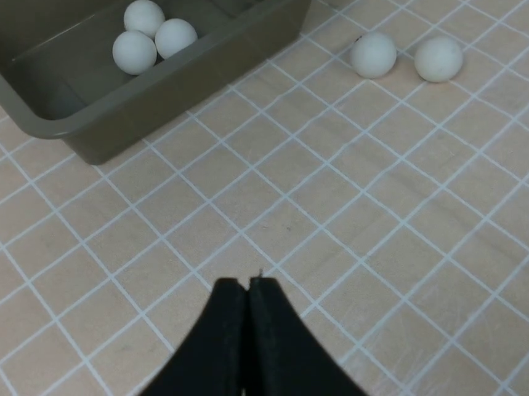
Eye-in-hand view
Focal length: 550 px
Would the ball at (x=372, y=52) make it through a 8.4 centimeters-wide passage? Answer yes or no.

Yes.

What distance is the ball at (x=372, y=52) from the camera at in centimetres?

48.2 centimeters.

